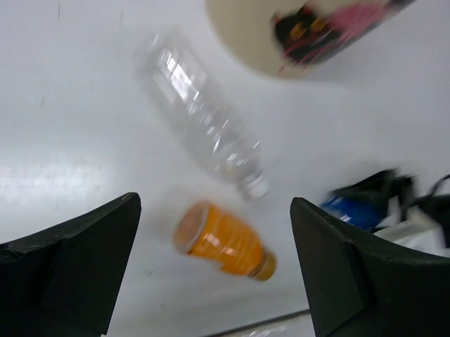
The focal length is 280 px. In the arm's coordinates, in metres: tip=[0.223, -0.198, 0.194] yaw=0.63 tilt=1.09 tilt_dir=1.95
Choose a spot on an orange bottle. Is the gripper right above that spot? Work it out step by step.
Orange bottle: pixel (223, 240)
Where the gripper would land: (153, 207)
Error right in the picture ≈ 0.060 m
Error up in the picture ≈ -0.033 m
Picture right, in the arm's axes = (cos(yaw), sin(yaw)) = (cos(0.63), sin(0.63)) = (0.808, 0.589)
Picture up, in the arm's axes = (-sin(yaw), cos(yaw)) = (-0.589, 0.808)
Move = error right * picture right + error up * picture up = 0.060 * (0.808, 0.589) + (-0.033) * (-0.589, 0.808) = (0.068, 0.009) m
New position = tip + move = (0.223, -0.198) + (0.068, 0.009) = (0.291, -0.189) m
Distance to move = sqrt(0.068^2 + 0.009^2) = 0.069 m
Lined up (within 0.02 m)? 0.069 >= 0.02, so no
